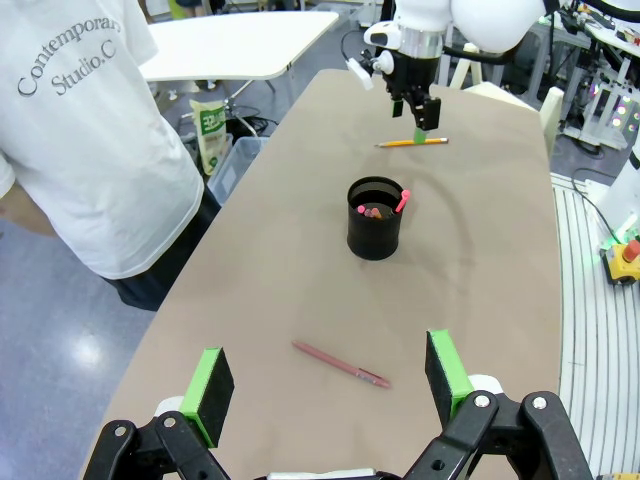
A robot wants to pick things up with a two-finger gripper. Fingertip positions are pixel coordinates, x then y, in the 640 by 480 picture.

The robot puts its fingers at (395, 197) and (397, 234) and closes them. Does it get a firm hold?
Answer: Yes

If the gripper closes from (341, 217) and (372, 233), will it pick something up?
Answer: No

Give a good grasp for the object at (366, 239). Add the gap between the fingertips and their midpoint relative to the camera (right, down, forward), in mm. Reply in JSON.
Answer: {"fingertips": [[356, 206], [401, 233]], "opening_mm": 78, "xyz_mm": [80, -37, 494]}

